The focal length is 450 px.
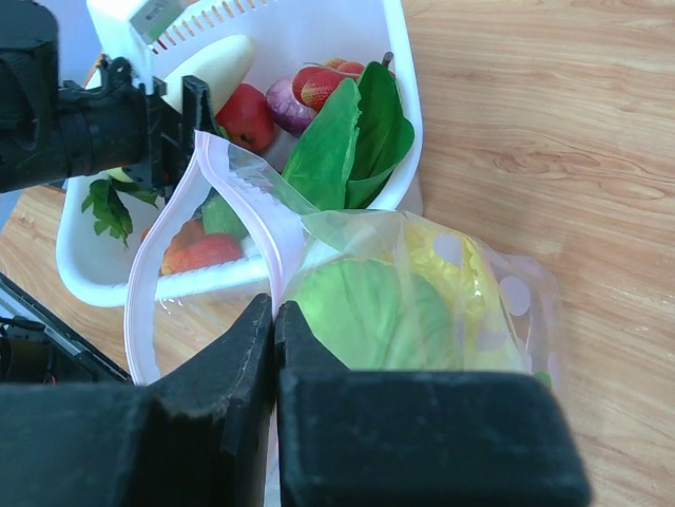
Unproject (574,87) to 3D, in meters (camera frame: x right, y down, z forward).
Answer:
(0.213, -0.151, 0.429)

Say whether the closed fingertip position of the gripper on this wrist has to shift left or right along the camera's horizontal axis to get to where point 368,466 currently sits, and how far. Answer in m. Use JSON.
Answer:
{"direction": "right", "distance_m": 0.022}

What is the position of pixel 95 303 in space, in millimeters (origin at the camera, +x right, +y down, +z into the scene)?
(-202, 42, 359)

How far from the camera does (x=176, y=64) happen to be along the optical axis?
0.47 metres

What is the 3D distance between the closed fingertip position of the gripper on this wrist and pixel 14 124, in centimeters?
21.5

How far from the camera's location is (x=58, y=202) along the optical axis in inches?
25.79

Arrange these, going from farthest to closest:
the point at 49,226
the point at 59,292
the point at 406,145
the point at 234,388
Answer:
1. the point at 49,226
2. the point at 59,292
3. the point at 406,145
4. the point at 234,388

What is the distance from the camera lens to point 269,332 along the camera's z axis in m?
0.12

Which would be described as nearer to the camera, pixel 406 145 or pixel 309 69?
pixel 406 145

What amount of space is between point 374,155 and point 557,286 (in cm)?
20.1

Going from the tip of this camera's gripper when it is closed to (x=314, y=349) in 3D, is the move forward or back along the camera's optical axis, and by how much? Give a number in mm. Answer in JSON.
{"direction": "back", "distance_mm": 50}

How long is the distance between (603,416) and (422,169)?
0.834 ft

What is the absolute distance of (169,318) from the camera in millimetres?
508

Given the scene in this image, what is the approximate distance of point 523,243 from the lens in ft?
1.32

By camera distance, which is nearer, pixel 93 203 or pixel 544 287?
pixel 544 287

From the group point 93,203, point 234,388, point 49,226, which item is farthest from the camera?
point 49,226

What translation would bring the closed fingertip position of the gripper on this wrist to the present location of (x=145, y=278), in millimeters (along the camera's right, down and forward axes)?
(-67, -6, 51)

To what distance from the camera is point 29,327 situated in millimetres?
550

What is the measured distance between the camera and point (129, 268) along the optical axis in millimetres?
448

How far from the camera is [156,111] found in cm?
30.8

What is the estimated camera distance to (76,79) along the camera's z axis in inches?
29.70

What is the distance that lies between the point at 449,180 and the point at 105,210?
337 millimetres

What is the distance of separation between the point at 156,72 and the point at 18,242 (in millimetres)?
404

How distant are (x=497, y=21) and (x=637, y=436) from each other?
0.40 m

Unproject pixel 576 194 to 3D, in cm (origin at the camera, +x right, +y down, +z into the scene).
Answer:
(20.0, -4.9, 40.0)

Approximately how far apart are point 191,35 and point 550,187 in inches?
14.55
